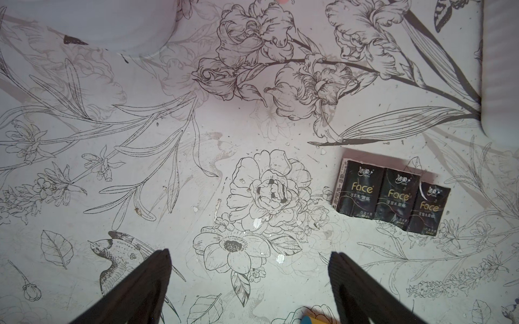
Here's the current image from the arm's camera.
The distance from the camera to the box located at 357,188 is 8.4 inches.
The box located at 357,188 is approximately 1.9 inches in width.
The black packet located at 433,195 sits 8.9 inches from the camera.
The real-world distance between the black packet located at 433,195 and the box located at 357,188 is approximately 4.0 inches.
